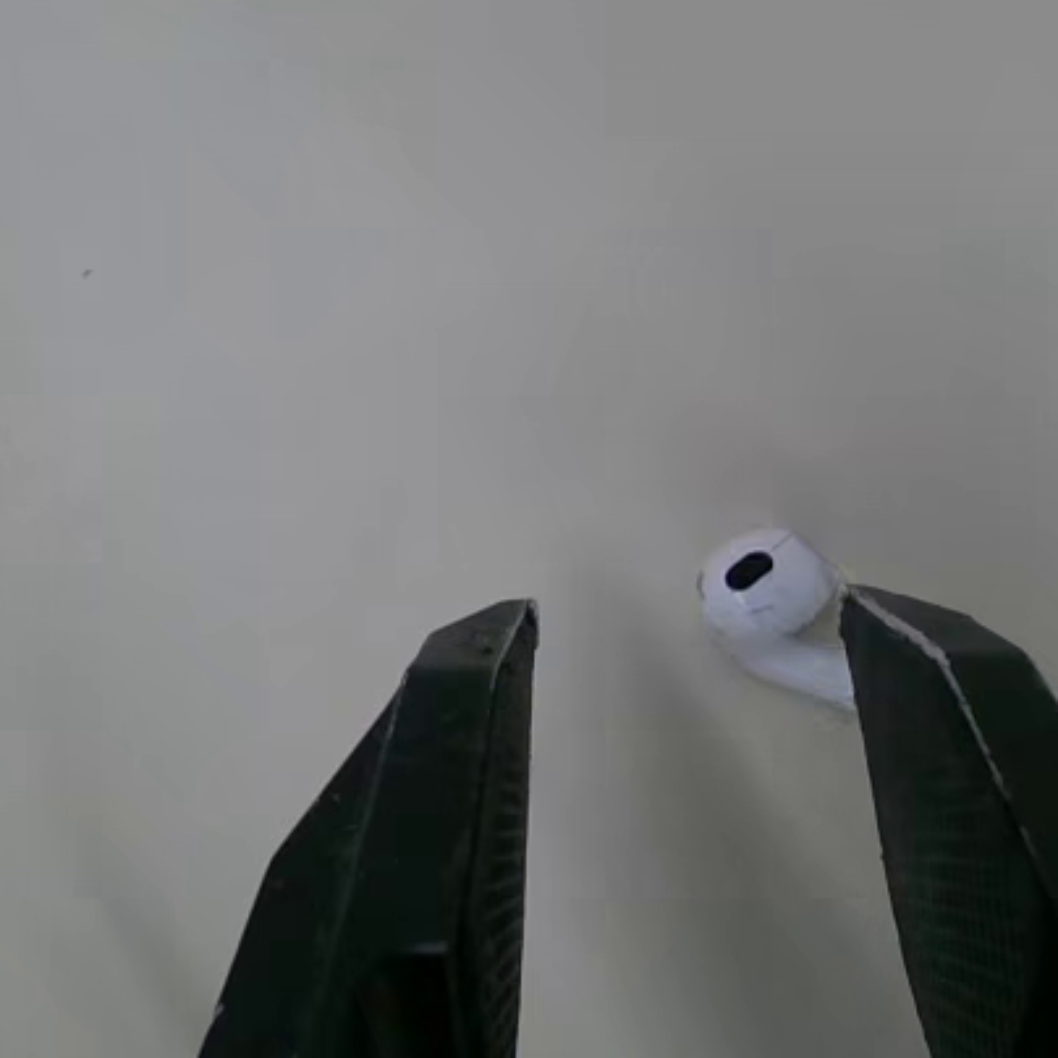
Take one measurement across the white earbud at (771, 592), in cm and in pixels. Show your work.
Real size ~ 1.8 cm
Edges: (765, 530), (780, 683)
Size in pixels = sqrt((780 - 765)**2 + (683 - 530)**2) = 154 px
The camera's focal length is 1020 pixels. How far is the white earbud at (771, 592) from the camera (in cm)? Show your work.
Depth = focal length * real size / size in pixels = 1020 * 1.8 / 154 = 11.9 cm
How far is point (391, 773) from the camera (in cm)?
6.9
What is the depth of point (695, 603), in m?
0.125
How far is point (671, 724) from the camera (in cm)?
12.1
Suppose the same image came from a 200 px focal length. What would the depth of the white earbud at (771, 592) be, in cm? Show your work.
Depth = focal length * real size / size in pixels = 200 * 1.8 / 154 = 2.3 cm
